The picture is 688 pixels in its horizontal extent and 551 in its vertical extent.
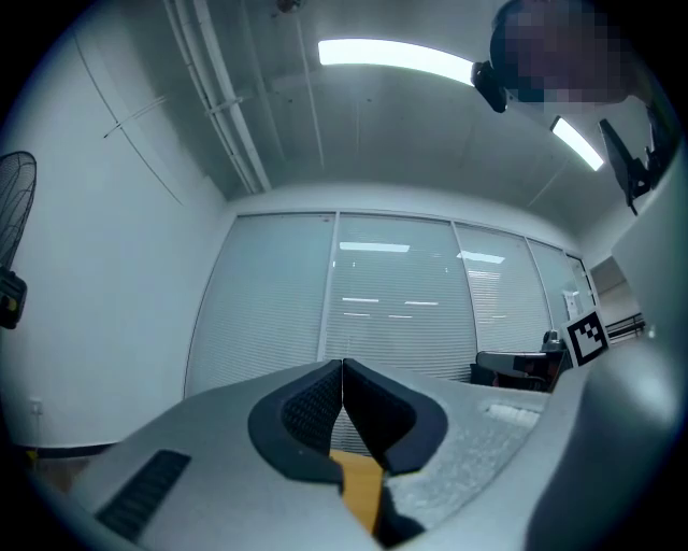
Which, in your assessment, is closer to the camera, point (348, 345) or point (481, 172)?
point (348, 345)

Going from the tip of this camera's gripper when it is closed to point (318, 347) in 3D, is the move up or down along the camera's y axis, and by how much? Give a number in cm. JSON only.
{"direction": "down", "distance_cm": 41.5}

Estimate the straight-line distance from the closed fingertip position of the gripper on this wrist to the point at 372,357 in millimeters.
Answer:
1003

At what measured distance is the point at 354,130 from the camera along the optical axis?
175.1 cm

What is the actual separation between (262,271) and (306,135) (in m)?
2.033

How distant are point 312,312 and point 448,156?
9.168ft

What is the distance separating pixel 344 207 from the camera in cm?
153.4

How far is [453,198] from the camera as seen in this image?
5.201ft

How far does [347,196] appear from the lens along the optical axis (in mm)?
1605

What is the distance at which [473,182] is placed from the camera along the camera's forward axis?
5.766 ft

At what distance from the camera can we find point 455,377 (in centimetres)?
86.3

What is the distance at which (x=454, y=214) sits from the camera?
147.2 cm

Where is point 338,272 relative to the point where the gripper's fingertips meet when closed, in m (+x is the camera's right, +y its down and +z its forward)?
(-0.047, -0.074, 1.133)

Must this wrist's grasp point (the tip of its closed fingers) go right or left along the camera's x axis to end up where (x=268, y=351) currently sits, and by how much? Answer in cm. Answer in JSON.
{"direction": "left", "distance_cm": 52.6}

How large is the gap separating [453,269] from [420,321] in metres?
0.552

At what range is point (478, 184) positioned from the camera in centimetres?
174.1

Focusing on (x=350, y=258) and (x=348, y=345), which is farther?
(x=350, y=258)

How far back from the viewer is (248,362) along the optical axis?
3.195ft

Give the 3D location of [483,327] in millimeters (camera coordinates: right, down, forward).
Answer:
(1066, 398, 981)

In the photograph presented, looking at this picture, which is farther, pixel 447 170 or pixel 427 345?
pixel 447 170

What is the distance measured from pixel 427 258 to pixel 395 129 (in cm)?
187.0

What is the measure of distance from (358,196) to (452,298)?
4.307 feet

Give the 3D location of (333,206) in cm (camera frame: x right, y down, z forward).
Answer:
(-9.4, -69.6, 154.8)

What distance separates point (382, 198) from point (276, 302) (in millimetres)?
1418

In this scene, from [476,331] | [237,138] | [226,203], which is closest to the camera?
[476,331]

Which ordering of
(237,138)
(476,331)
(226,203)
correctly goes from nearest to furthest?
(476,331) → (237,138) → (226,203)

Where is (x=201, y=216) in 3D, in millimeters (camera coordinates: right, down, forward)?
(-1469, -610, 1317)
